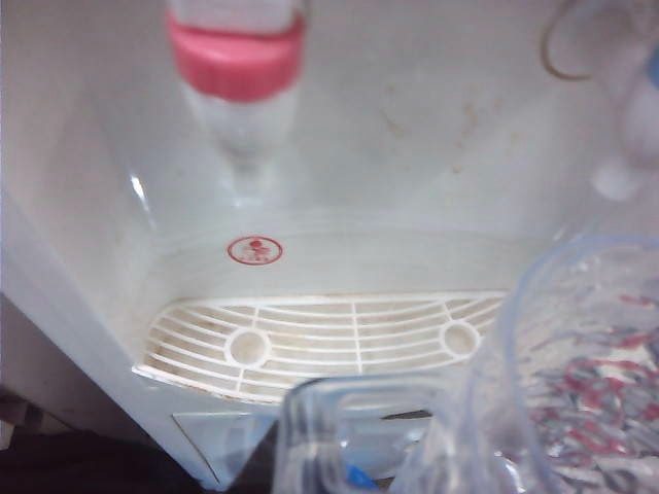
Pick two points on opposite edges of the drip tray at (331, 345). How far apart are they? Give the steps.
Real size ≈ 18.3 cm
Edges: (144, 355), (479, 343)
Size in the image = √((479 - 144)² + (355 - 343)²) = 335 px
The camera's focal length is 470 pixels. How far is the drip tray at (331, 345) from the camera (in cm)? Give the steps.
Distance = focal length × real size / size in the image = 470 × 18.3 / 335 = 25.7 cm
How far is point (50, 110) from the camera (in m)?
0.130
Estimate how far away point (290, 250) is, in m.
0.227
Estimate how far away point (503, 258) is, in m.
0.251
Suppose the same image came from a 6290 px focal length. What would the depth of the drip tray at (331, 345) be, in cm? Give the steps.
Distance = focal length × real size / size in the image = 6290 × 18.3 / 335 = 343.6 cm
